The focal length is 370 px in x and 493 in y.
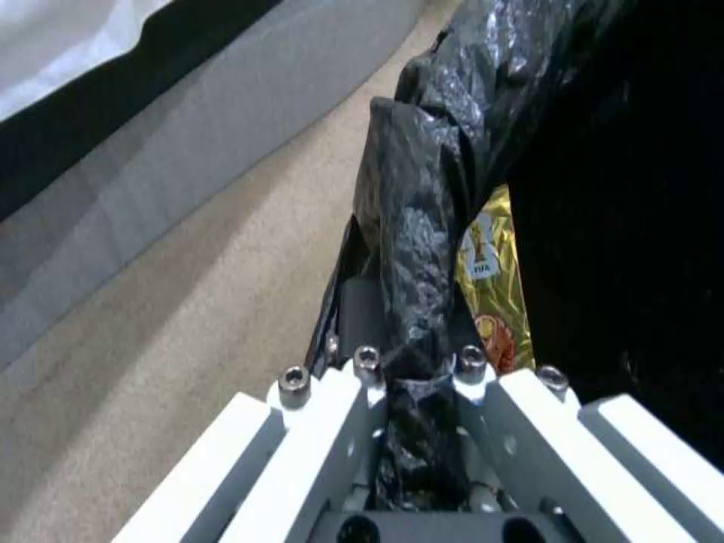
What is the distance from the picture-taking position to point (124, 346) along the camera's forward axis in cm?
47.5

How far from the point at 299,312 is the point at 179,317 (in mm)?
164

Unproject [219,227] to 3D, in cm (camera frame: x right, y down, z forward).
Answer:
(-22.9, -5.2, 58.5)

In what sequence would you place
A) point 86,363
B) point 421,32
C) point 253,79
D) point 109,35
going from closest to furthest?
point 109,35
point 86,363
point 253,79
point 421,32

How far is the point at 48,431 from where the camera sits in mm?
419

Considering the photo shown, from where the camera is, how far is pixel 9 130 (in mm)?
281

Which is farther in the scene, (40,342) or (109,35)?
(40,342)

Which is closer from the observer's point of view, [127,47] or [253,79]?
[127,47]

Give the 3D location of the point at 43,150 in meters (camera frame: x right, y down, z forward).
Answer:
(-0.283, -0.080, 0.322)

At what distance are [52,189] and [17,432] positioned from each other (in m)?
0.212

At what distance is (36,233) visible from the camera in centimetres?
40.8

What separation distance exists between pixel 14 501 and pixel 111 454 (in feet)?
0.297

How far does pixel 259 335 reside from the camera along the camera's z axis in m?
0.503

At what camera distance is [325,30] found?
649mm

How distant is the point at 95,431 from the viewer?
16.71 inches

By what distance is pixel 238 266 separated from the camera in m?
0.554

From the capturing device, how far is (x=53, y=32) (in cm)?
26.9

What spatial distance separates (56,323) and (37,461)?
0.452ft

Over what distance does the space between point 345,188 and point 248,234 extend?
18.0cm

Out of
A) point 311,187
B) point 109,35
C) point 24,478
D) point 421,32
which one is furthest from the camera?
point 421,32

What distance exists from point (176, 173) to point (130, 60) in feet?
0.586

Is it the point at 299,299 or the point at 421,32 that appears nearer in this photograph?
the point at 299,299

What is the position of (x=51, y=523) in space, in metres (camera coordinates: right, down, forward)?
(-0.325, 0.197, 0.379)
